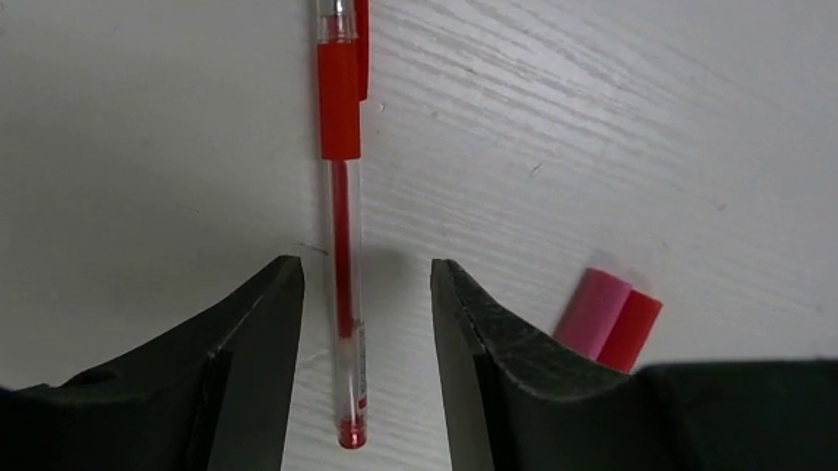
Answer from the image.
Operator: From the wrist camera view, how far is the red pen at <342, 2> from the fingertips in inches?
Robot: 2.7
